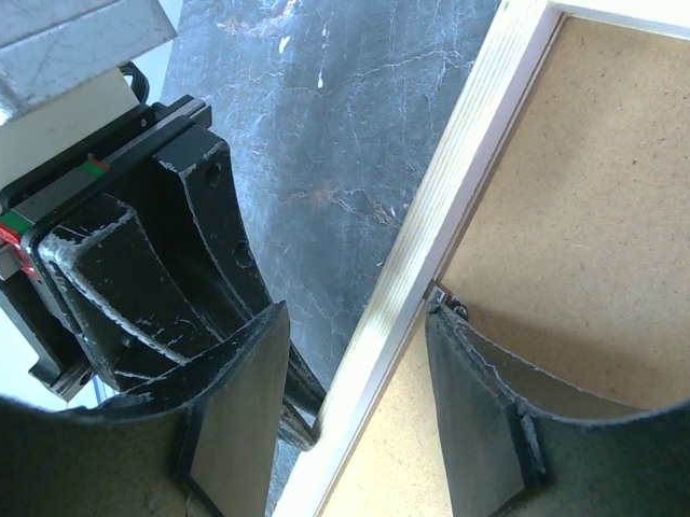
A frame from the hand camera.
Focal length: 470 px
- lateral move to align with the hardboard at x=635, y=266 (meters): right 0.072
